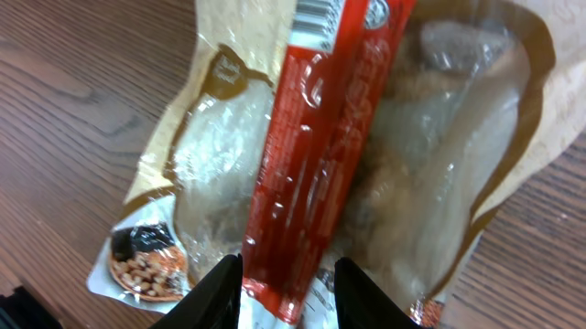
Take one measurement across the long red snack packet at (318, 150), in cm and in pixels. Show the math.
Actual size ≈ 2.7 cm
Endpoints: (268, 133), (356, 164)
Size in the image = sqrt((356 - 268)^2 + (164 - 133)^2) = 93 px
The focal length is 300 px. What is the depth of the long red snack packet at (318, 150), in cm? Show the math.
Depth = focal length * actual size / size in the image = 300 * 2.7 / 93 = 8.7 cm
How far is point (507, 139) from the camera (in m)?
0.08
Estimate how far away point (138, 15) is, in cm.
15.4
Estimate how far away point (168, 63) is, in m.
0.15
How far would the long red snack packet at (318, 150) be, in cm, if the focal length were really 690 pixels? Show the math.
Depth = focal length * actual size / size in the image = 690 * 2.7 / 93 = 20.0 cm
